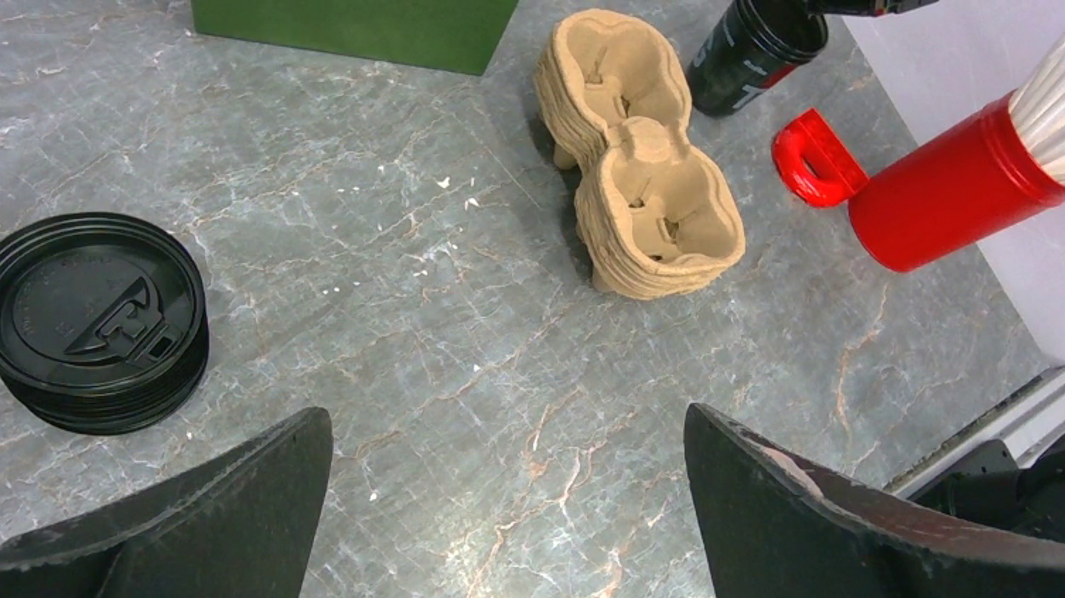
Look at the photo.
Query: the red holder at 822,173 how wide
Result: 9 centimetres
Query: Of the tan pulp cup tray and the lid at 85,318, which sits deeper in the scene?
Result: the tan pulp cup tray
